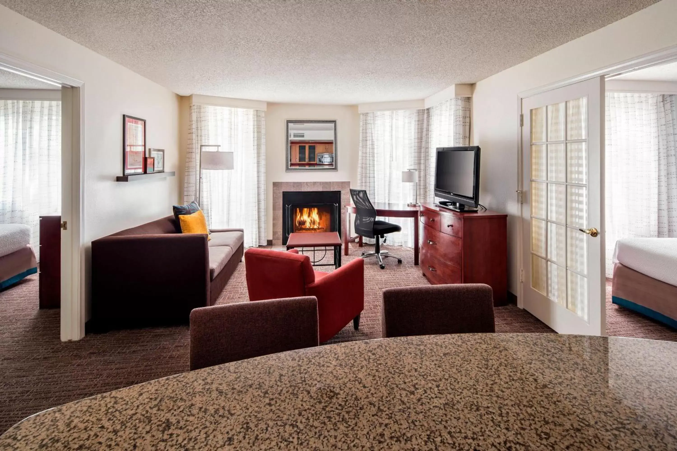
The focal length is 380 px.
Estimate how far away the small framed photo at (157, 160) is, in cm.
469.9
